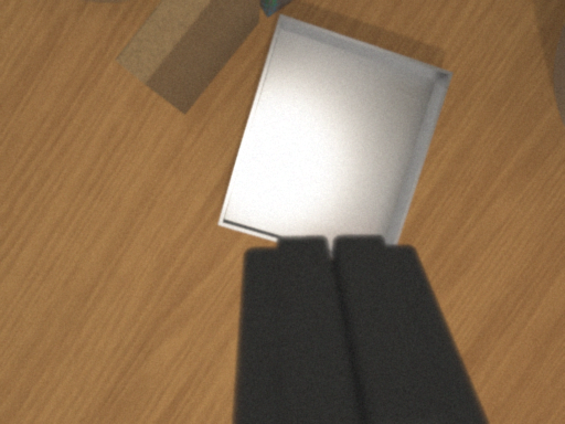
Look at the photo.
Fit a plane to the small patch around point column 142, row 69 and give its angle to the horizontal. About 1°
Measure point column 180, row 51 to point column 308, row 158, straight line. About 0.10m
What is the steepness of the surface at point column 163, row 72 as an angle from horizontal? About 90°
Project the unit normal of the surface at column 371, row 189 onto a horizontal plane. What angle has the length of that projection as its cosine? About 90°
